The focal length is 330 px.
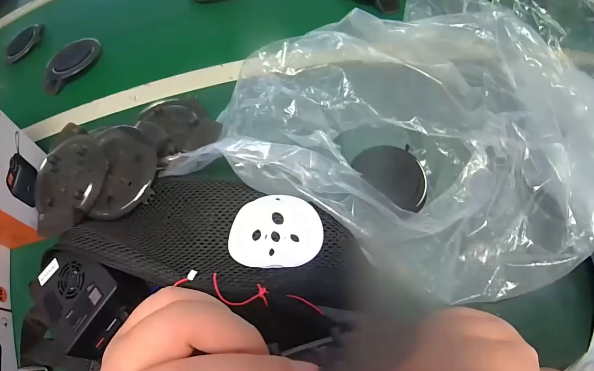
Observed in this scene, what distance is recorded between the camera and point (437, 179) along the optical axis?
30.2 cm

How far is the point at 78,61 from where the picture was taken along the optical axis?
14.47 inches

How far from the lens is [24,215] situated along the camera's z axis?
0.726 feet

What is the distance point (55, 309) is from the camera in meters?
0.181

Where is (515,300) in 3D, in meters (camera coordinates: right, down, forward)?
(0.216, 0.104, 0.254)

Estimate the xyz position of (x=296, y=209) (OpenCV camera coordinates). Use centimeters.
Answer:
(-0.1, 1.7, 23.4)

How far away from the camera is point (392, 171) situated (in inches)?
10.71

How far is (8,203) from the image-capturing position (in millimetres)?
202

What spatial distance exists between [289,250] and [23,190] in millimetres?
253

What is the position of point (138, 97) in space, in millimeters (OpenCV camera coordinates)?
(-176, -104, 336)

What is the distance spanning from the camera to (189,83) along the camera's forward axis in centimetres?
33.8

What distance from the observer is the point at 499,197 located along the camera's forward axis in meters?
0.264

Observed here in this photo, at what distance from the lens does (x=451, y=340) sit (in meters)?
0.106
